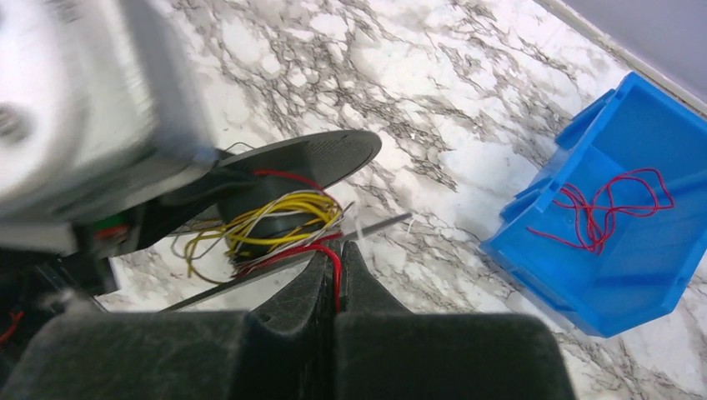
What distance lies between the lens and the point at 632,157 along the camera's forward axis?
0.46 meters

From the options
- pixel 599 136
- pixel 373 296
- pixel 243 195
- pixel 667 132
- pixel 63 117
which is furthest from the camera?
pixel 599 136

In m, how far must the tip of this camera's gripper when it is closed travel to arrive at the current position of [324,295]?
0.06

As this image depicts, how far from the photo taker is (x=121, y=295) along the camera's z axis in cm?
40.5

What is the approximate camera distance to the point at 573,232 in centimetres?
44.9

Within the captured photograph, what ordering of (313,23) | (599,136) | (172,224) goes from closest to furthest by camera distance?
(172,224), (599,136), (313,23)

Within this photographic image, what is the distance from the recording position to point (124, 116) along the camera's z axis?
5.8 cm

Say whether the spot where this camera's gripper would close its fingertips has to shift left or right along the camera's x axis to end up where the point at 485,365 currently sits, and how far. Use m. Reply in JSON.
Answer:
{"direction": "right", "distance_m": 0.016}

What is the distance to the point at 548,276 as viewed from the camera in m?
0.38

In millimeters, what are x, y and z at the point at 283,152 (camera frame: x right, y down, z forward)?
(-42, -30, 215)

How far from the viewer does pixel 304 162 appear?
9.77 inches

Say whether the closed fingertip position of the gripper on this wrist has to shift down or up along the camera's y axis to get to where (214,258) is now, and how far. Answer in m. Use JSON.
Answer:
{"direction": "down", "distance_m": 0.047}

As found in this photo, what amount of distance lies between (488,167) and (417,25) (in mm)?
233

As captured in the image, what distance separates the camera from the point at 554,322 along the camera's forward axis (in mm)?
424

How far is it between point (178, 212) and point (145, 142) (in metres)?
0.14

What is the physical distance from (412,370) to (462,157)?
467 mm

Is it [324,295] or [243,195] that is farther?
[243,195]

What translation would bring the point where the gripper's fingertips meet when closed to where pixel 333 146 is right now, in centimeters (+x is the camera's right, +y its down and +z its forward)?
(-0.9, -5.6, 9.3)

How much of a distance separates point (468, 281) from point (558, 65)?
344 mm

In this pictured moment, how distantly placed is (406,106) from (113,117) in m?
0.46

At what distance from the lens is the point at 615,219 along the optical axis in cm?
45.5

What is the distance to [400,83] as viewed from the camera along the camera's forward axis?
0.49 metres

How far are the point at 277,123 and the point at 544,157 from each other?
35.6cm

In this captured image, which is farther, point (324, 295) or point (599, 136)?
point (599, 136)

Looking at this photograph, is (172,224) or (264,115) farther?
(264,115)

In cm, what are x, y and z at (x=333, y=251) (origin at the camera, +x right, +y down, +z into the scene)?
(-0.8, 1.7, 12.7)

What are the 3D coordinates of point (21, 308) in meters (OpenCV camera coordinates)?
(-0.363, 0.116, 0.389)
